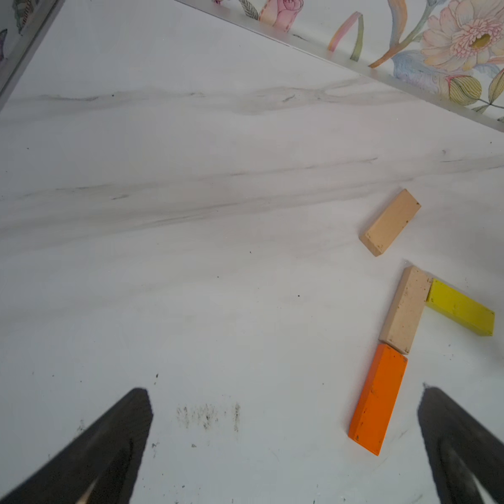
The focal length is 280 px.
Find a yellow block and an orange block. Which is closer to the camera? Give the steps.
Yellow block: pixel (448, 301), depth ≈ 32.1 cm
Orange block: pixel (384, 380), depth ≈ 27.5 cm
Compare the depths: 27.5 < 32.1
Closer to the camera: orange block
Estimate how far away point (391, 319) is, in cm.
29.7
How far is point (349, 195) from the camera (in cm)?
34.3
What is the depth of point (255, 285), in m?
0.283
